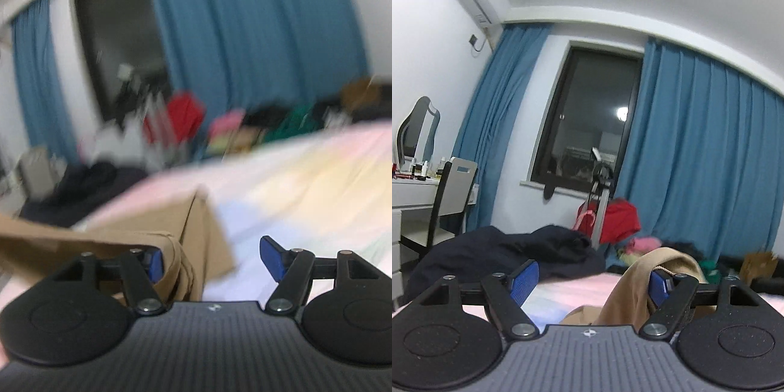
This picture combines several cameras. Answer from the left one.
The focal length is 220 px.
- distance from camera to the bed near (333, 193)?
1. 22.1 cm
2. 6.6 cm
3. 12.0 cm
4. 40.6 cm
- 4
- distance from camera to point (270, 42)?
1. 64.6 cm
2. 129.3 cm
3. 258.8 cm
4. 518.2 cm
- 2
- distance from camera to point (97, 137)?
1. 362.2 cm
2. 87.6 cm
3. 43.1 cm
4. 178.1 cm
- 4
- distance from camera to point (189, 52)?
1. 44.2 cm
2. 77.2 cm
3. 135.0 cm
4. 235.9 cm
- 3
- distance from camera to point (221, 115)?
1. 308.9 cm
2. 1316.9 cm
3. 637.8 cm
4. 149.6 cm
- 4
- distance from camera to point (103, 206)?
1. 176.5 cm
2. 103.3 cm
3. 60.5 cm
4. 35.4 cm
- 3
